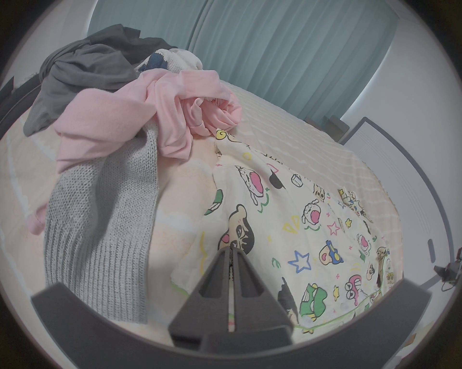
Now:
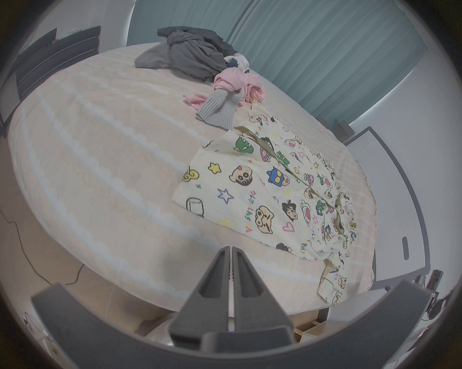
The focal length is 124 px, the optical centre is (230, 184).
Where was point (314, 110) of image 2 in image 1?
[300, 111]
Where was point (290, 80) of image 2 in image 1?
[267, 82]
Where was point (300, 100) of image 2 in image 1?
[282, 103]
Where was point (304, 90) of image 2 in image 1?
[284, 91]
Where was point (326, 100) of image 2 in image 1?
[311, 97]
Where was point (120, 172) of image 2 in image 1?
out of view
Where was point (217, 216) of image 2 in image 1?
out of view
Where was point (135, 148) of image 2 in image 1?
out of view
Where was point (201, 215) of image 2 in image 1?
out of view
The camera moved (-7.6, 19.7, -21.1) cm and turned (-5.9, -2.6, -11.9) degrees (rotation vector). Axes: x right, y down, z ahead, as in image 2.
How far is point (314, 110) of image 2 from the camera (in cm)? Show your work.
Same point in image 1: (300, 111)
Lens distortion: too large to triangulate
Depth: about 121.4 cm
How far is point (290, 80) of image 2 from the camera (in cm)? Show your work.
Same point in image 1: (267, 82)
Lens distortion: too large to triangulate
Depth: about 102.3 cm
